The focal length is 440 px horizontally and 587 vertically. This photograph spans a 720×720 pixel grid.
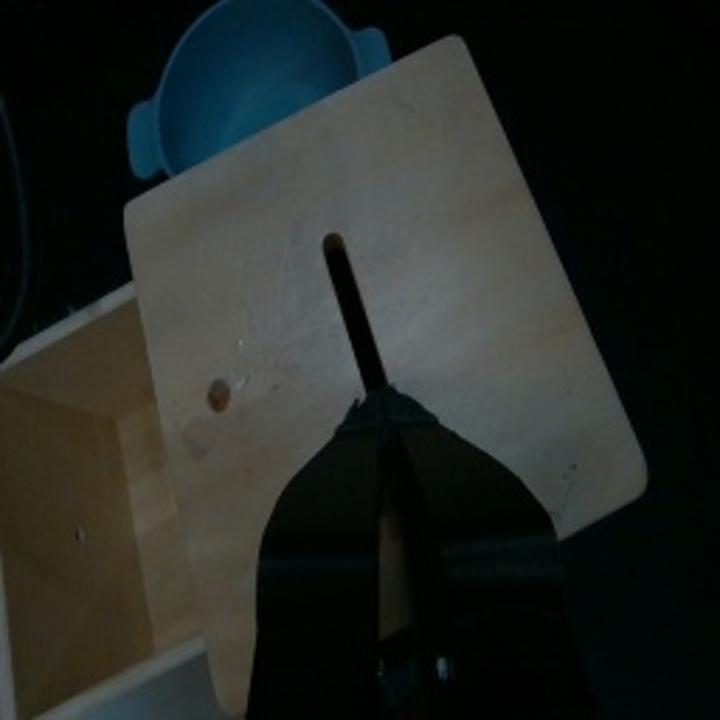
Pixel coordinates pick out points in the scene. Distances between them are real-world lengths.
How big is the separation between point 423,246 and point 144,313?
10.6 cm

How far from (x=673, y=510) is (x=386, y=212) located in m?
0.193

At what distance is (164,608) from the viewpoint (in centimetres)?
23.9

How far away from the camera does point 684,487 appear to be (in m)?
0.229

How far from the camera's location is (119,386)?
0.756ft

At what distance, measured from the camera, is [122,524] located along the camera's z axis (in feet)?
0.790

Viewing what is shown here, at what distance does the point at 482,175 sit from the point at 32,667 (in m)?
0.219

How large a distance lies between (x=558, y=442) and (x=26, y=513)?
0.688ft

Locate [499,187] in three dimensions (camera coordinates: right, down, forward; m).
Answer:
(0.050, -0.047, 0.161)

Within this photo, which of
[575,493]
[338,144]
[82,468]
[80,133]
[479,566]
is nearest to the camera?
[479,566]

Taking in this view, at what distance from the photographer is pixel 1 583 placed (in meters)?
0.164

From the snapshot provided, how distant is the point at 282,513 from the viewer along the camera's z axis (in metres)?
0.082

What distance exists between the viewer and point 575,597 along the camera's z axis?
8.82 inches

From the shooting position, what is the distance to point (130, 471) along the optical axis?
255 millimetres

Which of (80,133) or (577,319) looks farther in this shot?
(80,133)

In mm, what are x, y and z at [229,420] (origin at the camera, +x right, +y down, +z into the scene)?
(-47, 16, 155)

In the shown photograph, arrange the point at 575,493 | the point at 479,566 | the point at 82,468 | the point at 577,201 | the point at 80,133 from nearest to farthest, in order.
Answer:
the point at 479,566 < the point at 575,493 < the point at 82,468 < the point at 577,201 < the point at 80,133

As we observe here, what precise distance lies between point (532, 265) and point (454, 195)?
0.034 metres

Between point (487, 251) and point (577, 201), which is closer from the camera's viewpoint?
point (487, 251)

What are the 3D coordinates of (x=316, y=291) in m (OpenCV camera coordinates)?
(-0.017, -0.018, 0.161)

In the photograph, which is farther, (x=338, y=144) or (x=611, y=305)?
(x=611, y=305)

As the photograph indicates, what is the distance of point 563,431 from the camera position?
0.470 ft

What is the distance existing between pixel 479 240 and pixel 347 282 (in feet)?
0.165
